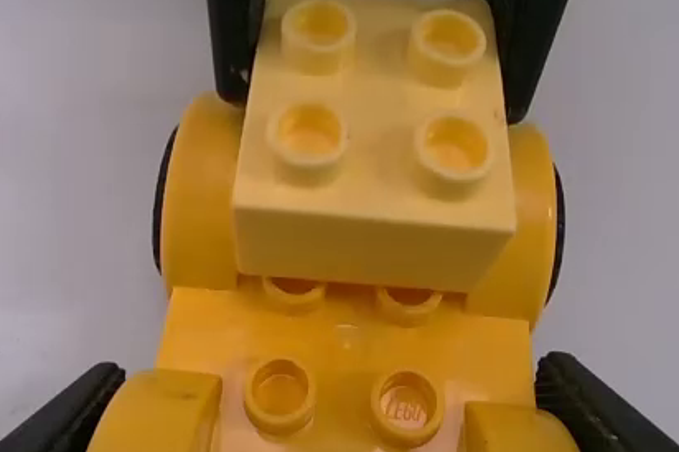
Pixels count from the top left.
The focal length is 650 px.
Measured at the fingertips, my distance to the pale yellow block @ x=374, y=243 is 0.032 metres.
